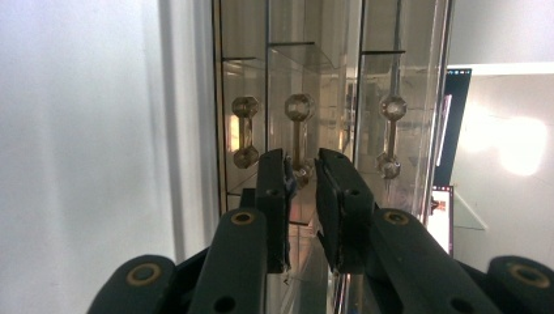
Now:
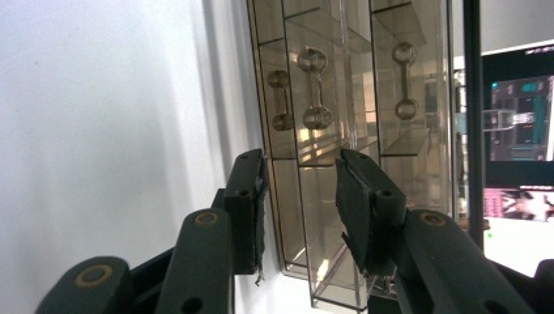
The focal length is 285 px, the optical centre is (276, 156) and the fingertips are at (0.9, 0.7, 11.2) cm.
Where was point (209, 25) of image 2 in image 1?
[166, 32]
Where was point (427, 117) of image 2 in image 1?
[407, 175]
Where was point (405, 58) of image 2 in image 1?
[395, 113]
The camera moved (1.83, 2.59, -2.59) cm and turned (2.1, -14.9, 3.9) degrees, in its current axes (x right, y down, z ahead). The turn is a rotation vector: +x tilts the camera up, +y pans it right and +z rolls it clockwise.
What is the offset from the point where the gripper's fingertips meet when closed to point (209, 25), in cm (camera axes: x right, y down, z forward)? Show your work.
Same point in image 1: (166, 32)
Lens distortion: small
With the camera's turn undone = (166, 32) rotated by (-2.1, 14.9, -3.9) degrees = (239, 56)
Shift in y = 56 - 25 = 31 px
Pixels from centre = 56 - 156 = -100 px
Depth = (focal length * move down - pixels from centre * move ahead) / shift = (285 * 2.59 - (-100) * (-2.59)) / 31 = (738.15 - 259) / 31 = 479.15 / 31 = 15.5 cm
Right of the camera = (x - centre x) * depth / focal length = (209 - 276) * 15.5 / 285 = -3.6 cm
Down from the camera = (y - centre y) * depth / focal length = (25 - 156) * 15.5 / 285 = -7.1 cm
Offset = (right, down, depth) - fingertips = (-3.6, -7.1, 15.5) - (0.9, 0.7, 11.2) = (-4.5, -7.8, 4.3) cm
Would closing now pinch that exact spot? no
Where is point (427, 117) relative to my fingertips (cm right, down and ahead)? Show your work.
Same point in image 1: (407, 175)
Lens distortion: small
With the camera's turn undone = (407, 175) rotated by (-2.1, 14.9, -3.9) degrees = (514, 176)
Shift in x = 514 - 427 = 87 px
Pixels from centre = 514 - 276 = 238 px
Depth = (focal length * move right - pixels from centre * move ahead) / shift = (285 * 1.83 - 238 * (-2.59)) / 87 = (521.55 - (-616.42)) / 87 = 1137.97 / 87 = 13.1 cm
Right of the camera = (x - centre x) * depth / focal length = (427 - 276) * 13.1 / 285 = 6.9 cm
Down from the camera = (y - centre y) * depth / focal length = (117 - 156) * 13.1 / 285 = -1.8 cm
Offset = (right, down, depth) - fingertips = (6.9, -1.8, 13.1) - (0.9, 0.7, 11.2) = (6.0, -2.5, 1.9) cm
Would closing now pinch that exact spot? no
